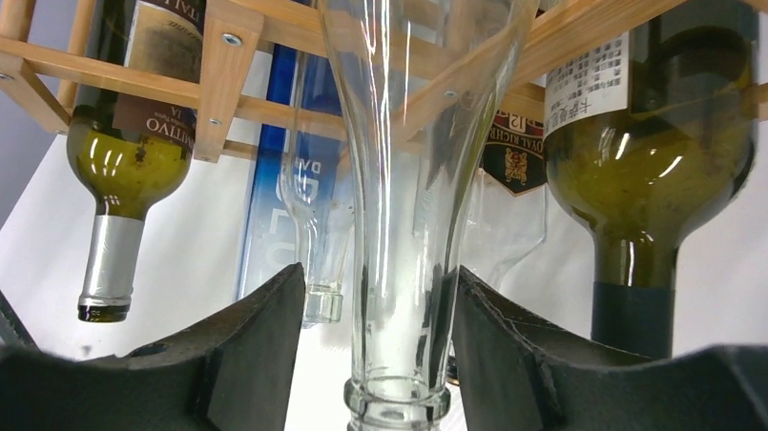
Question: Would you agree or disagree that, from the camera's view, the dark capsule located at (633, 319) is not on the gripper's left?
(A) disagree
(B) agree
Answer: (B) agree

Question: A person faces the camera. To push the silver capsule located at (112, 257) toward the dark capsule located at (633, 319), which way should they slide it, their right or left?
(A) left
(B) right
Answer: (A) left

Question: If the camera moved only as far as the silver capsule located at (112, 257) is away, would it still fall short of the dark capsule located at (633, 319)?
(A) yes
(B) no
Answer: (B) no

Question: With a left-right mirroring error, which side of the gripper would the silver capsule located at (112, 257) show up on in the camera image, right or left?
(A) left
(B) right
Answer: (B) right

